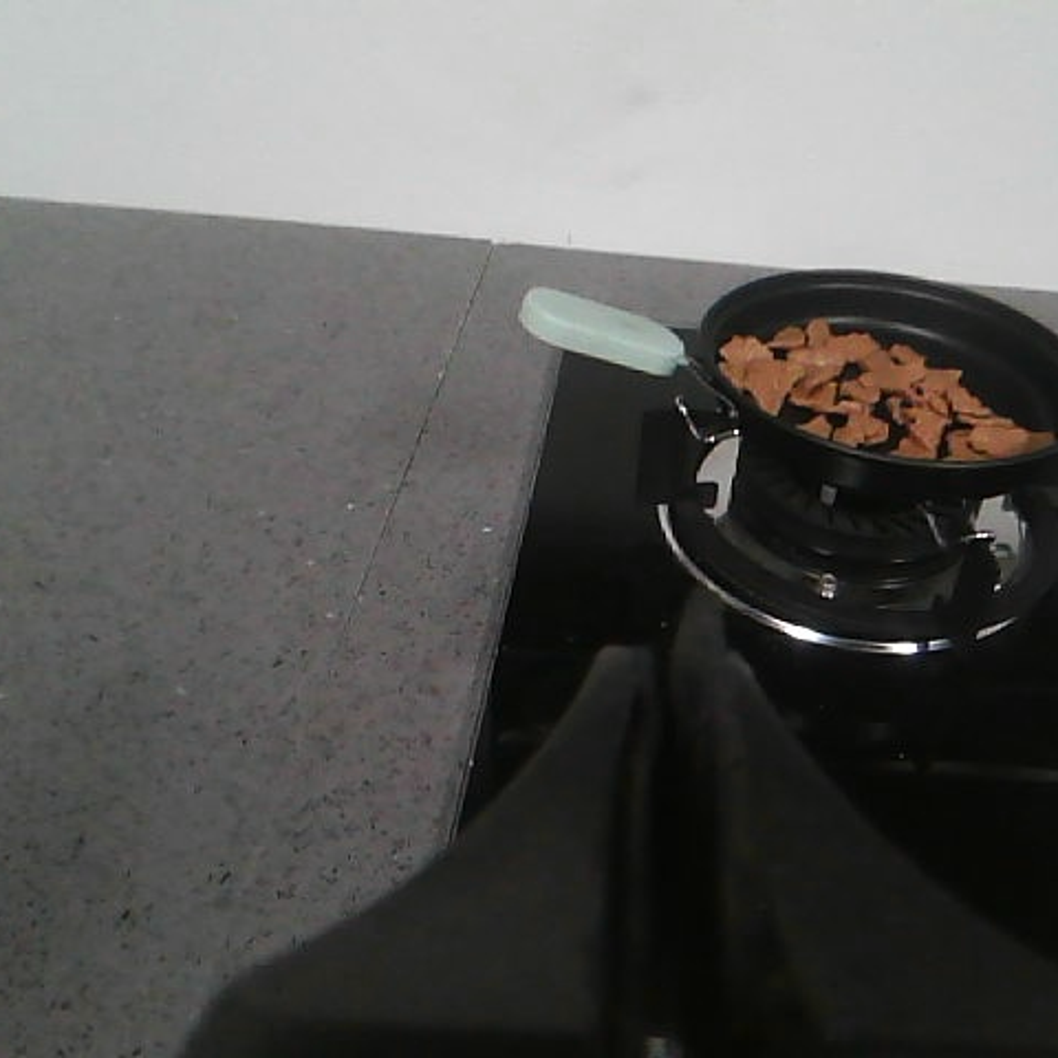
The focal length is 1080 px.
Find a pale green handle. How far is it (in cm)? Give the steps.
Position in the image: (602, 331)
Opposite edges: (520, 308), (687, 358)
Apparent size = √((687 - 520)² + (358 - 308)²) = 174 px
True size ≈ 6.5 cm
Depth = focal length · true size / apparent size = 1080 · 6.5 / 174 = 40.3 cm
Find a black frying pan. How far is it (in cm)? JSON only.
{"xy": [900, 382], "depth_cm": 46.6}
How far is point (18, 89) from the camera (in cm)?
66.0
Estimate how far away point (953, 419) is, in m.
0.451
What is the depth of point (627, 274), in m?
0.691
